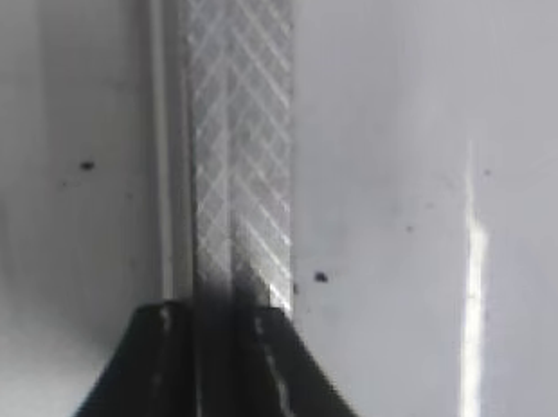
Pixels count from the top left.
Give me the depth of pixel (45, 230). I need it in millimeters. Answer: About 114 mm
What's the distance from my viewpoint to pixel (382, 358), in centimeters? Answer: About 13.8 cm
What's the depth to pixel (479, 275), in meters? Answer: About 0.139 m
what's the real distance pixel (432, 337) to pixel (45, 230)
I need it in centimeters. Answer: About 6.1 cm
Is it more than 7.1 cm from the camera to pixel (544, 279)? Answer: Yes
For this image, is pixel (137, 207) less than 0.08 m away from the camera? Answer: No
